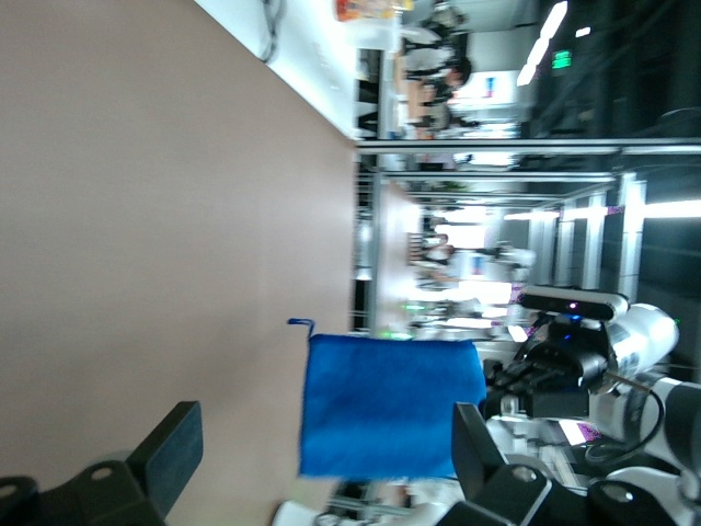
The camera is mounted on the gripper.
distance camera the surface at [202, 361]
~64.1 cm
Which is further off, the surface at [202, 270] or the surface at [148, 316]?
the surface at [202, 270]
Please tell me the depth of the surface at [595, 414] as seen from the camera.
~50.3 cm
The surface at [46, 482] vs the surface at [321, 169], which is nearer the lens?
the surface at [46, 482]
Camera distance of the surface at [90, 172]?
~42.7 cm
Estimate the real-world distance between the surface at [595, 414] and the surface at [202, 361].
~53.7 cm
